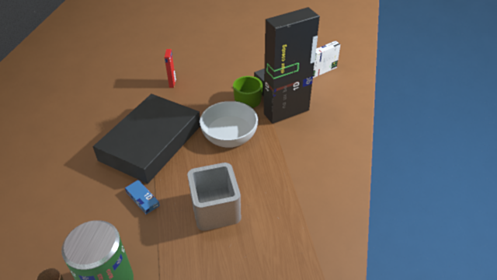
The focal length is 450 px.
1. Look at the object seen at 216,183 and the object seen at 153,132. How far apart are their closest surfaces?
3.3 inches
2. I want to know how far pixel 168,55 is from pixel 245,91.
7.0 inches
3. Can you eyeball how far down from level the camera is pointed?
45 deg
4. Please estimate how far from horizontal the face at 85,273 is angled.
90 deg
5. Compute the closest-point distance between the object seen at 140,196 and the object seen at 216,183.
2.1 inches
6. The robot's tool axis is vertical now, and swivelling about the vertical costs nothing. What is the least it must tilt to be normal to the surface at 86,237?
0 deg
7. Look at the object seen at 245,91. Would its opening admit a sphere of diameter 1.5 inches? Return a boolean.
true
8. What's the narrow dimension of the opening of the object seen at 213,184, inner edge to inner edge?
2.3 inches
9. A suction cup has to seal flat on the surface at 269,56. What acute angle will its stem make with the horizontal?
0 deg
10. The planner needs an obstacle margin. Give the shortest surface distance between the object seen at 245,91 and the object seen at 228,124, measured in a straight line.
0.8 inches
